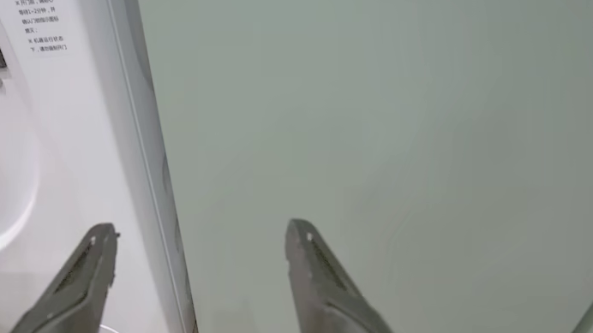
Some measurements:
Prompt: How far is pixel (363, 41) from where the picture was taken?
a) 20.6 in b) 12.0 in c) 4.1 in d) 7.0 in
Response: b

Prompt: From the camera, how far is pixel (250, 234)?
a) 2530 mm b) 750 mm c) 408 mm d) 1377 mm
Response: c

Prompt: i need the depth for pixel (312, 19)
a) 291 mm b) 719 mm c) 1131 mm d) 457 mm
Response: a

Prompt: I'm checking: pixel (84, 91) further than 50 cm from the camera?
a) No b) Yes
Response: a

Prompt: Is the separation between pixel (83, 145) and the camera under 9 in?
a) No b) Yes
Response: a

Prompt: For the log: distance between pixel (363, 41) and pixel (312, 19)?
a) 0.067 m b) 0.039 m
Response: b

